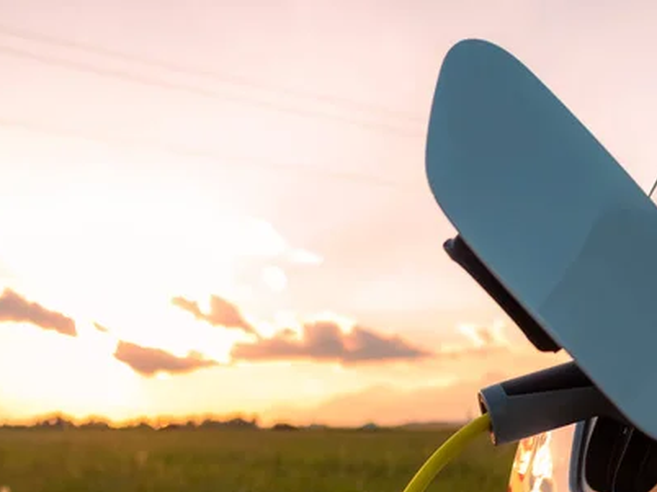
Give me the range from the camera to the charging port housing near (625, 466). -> 1384 mm
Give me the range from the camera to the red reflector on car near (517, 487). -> 1866 mm
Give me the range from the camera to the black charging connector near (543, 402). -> 1364 mm
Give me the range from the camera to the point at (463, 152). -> 1204 mm
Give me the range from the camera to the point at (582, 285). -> 1191 mm
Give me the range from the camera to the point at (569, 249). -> 1196 mm
